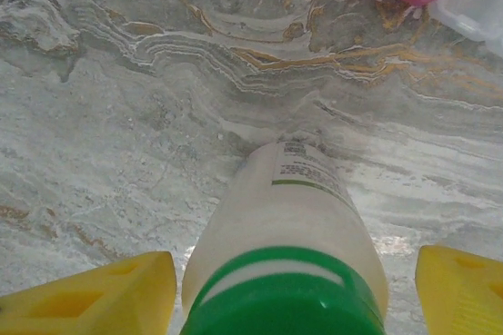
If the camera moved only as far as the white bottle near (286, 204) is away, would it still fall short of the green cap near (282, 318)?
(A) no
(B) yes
(A) no
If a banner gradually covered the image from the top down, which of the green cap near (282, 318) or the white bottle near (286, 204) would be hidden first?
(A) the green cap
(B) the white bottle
(B) the white bottle
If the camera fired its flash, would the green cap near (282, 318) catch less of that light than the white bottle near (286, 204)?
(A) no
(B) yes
(A) no
